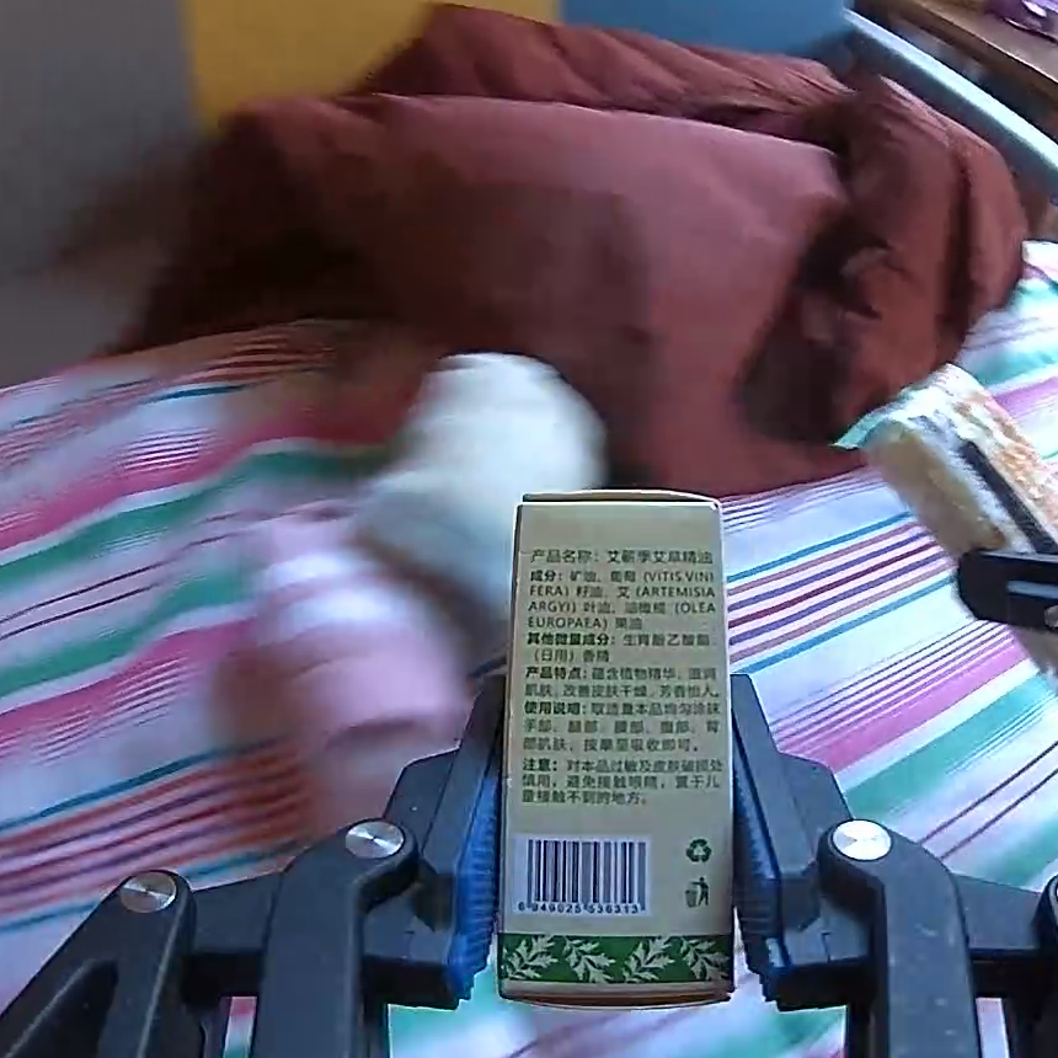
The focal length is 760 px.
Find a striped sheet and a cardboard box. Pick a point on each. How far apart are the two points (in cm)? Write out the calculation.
Striped sheet: pixel (5, 593), depth: about 20.9 cm
Cardboard box: pixel (620, 732), depth: about 10.3 cm
Gap across the image: about 22.5 cm
Depth gap = 20.9 - 10.3 = 10.6 cm
Total distance = sqrt(gap across the image^2 + depth gap^2) = sqrt(22.5^2 + 10.6^2) = 24.9 cm
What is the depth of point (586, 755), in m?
0.101
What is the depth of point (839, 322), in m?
0.281
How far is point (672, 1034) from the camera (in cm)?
15.7
